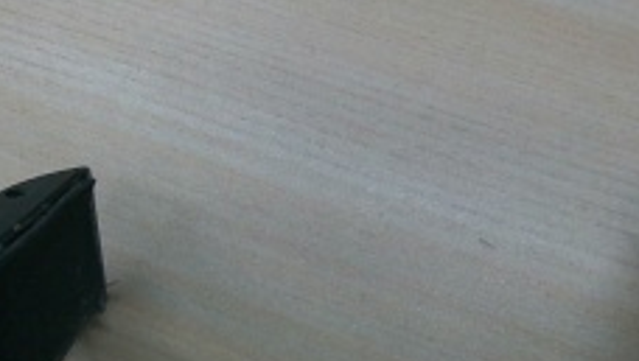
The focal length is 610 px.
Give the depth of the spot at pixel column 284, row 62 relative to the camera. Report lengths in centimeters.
It's 12 centimetres away.

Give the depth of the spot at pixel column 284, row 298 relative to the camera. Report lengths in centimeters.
It's 10 centimetres away.

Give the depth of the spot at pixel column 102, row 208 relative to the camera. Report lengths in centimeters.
It's 10 centimetres away.

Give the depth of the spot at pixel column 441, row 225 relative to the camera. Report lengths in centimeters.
It's 10 centimetres away.

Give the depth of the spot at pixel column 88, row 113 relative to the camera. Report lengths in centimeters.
It's 11 centimetres away.

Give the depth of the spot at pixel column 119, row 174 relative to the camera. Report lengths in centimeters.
It's 11 centimetres away.

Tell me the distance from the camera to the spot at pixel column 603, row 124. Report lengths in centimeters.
11 centimetres from the camera.

